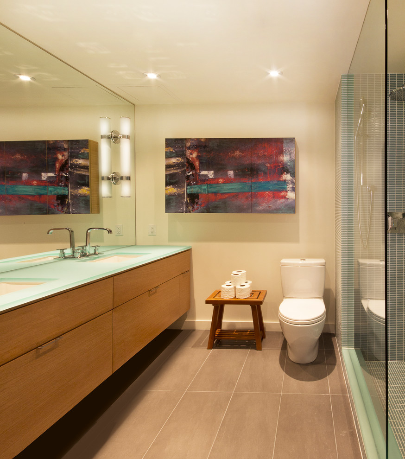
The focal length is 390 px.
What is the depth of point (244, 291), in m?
3.246
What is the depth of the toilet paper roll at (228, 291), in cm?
326.2
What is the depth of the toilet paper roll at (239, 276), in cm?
337.5
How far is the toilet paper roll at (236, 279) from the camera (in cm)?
333.0
